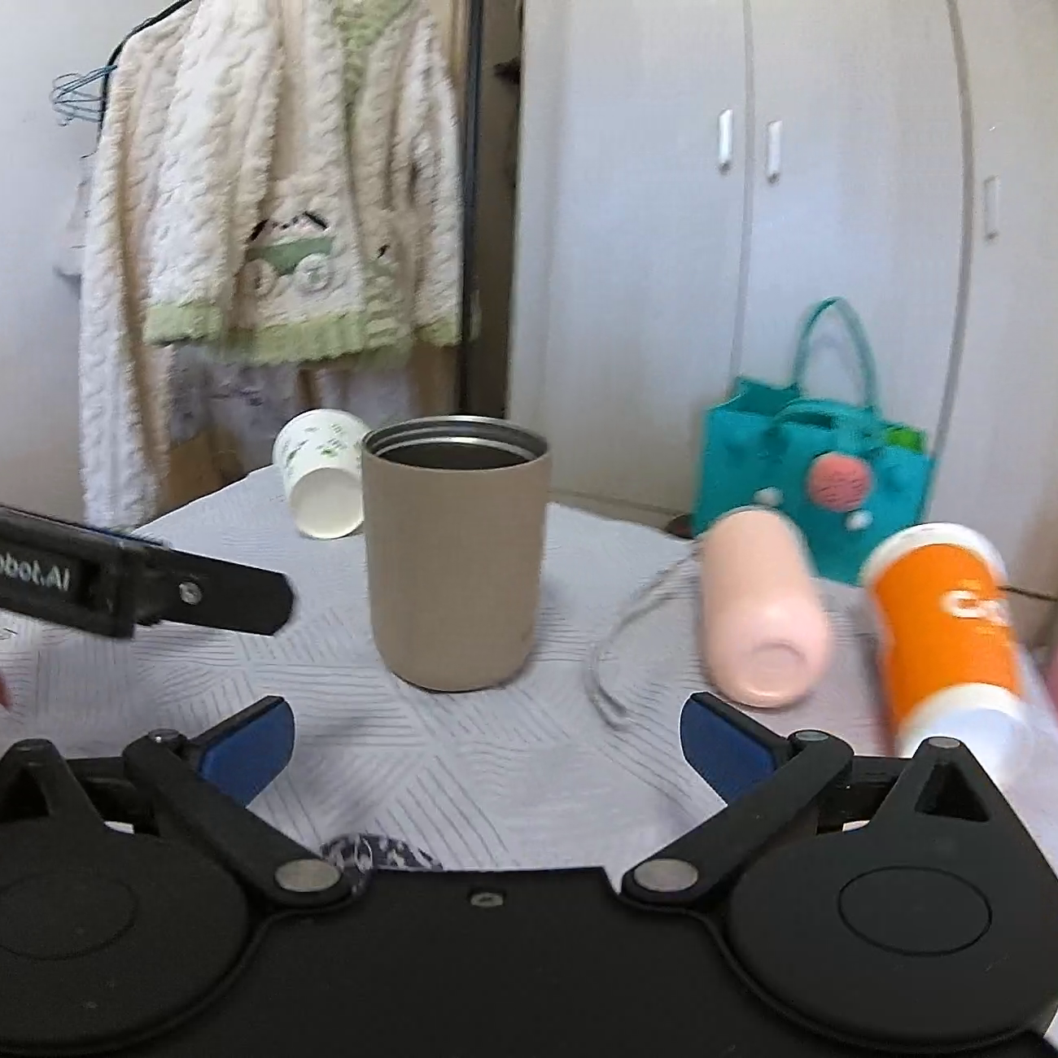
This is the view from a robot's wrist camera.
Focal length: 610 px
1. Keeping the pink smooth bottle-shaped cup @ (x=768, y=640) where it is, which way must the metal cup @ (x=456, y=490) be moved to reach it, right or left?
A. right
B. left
A
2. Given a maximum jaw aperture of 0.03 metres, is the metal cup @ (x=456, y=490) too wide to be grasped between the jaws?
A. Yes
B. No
A
